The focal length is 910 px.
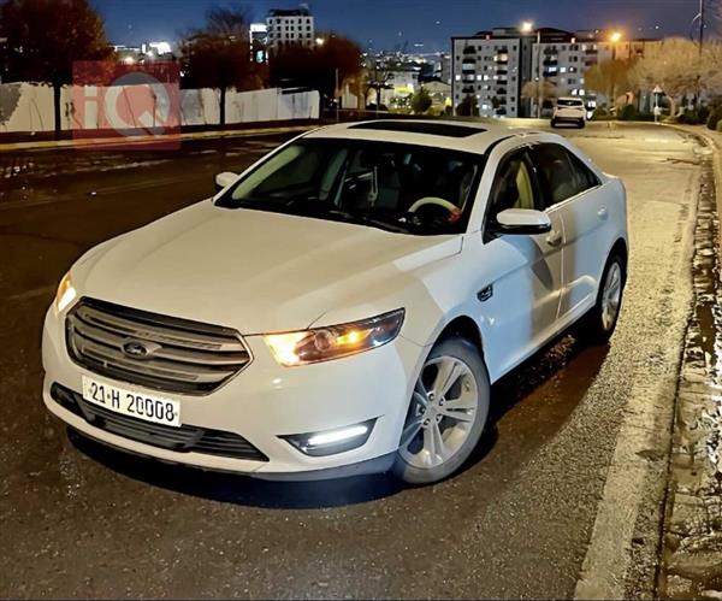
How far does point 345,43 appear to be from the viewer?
6109 centimetres

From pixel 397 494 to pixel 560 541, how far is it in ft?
2.50

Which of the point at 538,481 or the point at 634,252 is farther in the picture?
the point at 634,252

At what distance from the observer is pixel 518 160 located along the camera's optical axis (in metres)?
5.40

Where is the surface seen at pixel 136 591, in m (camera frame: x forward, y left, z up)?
(3.29, 0.81, -1.06)

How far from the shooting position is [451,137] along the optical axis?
544 centimetres

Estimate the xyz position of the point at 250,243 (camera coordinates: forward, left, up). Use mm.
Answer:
(4449, 541, 278)

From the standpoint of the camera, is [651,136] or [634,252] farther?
[651,136]

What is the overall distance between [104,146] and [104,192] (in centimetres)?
1464

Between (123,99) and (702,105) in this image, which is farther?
(702,105)

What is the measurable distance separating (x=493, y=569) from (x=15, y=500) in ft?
6.87

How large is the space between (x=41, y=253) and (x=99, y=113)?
27729 millimetres

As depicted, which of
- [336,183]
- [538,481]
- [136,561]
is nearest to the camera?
[136,561]

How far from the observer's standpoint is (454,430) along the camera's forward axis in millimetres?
4348

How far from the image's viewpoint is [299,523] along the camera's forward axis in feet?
12.5

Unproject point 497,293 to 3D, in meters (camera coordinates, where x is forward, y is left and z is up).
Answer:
(4.61, -0.69, 0.04)

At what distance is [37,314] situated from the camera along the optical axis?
713cm

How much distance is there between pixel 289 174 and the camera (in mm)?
5680

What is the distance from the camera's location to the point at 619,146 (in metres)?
30.8

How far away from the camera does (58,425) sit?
4.82 metres

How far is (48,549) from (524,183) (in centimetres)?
331

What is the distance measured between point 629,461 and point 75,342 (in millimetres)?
2778

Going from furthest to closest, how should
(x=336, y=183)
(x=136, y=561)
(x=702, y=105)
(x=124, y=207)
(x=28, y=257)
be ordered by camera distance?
(x=702, y=105)
(x=124, y=207)
(x=28, y=257)
(x=336, y=183)
(x=136, y=561)
